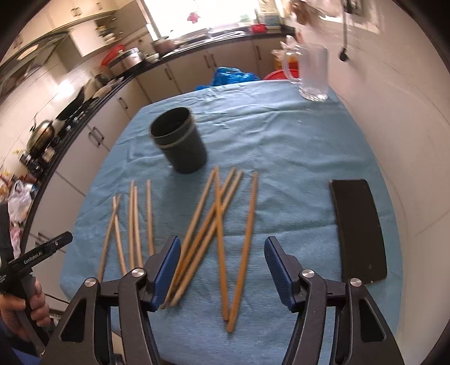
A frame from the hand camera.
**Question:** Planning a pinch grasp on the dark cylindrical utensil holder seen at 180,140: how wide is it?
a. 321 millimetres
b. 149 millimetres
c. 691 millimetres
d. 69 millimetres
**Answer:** d. 69 millimetres

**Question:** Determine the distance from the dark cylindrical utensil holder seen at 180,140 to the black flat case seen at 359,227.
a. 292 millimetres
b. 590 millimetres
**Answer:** a. 292 millimetres

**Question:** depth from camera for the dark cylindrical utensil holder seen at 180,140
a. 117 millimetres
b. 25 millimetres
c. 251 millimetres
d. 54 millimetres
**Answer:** c. 251 millimetres

